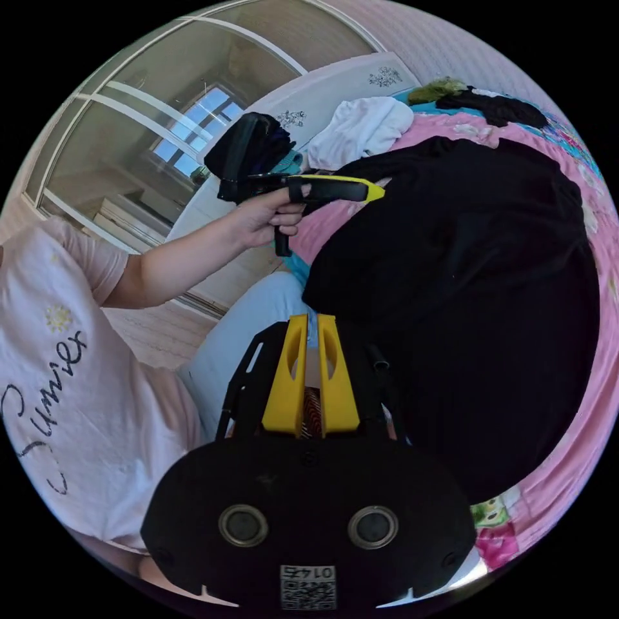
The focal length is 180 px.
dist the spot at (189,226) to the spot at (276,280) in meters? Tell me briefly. ~1.099 meters
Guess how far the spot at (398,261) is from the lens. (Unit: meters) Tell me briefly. 0.236 meters from the camera.
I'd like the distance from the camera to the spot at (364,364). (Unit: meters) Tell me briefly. 0.080 meters, roughly.
